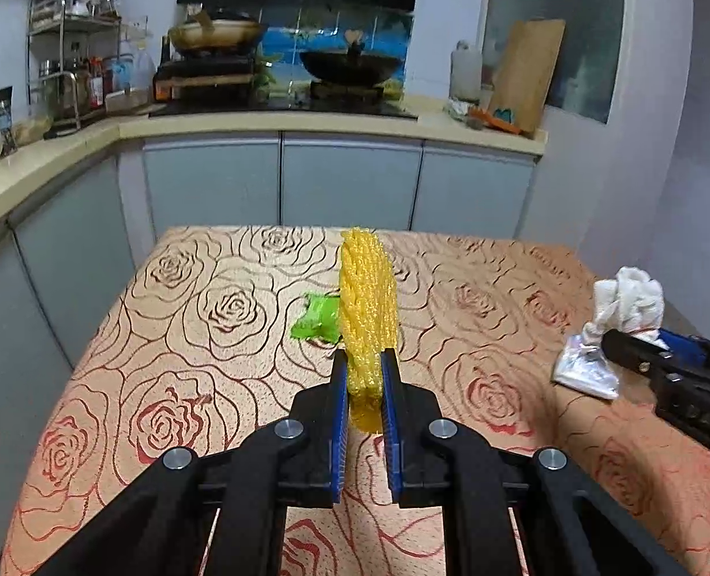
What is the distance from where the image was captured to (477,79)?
116.4 cm

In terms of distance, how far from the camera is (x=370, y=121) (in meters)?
0.809

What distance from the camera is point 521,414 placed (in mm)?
262

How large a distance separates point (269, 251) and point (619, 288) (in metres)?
0.381

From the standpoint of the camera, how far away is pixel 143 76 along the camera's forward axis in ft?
3.065

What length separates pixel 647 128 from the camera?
2.007ft

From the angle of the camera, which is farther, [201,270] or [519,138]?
[519,138]

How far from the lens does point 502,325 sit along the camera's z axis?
358 mm

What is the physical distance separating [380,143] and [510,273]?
1.770ft

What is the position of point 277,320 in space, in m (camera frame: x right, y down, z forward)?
(-0.075, 0.031, 0.337)

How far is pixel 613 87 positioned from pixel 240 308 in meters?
0.926

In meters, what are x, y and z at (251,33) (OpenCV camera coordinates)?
(-0.303, -0.732, 0.806)

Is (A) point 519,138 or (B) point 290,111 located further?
(A) point 519,138

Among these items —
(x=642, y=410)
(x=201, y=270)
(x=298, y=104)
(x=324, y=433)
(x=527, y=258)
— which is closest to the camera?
(x=324, y=433)

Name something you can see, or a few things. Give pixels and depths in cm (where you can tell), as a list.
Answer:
- rose-patterned table [199,364]: 27.8 cm
- yellow foam net sleeve [367,304]

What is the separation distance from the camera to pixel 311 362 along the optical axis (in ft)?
0.972

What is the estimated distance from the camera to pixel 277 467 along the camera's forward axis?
0.214ft
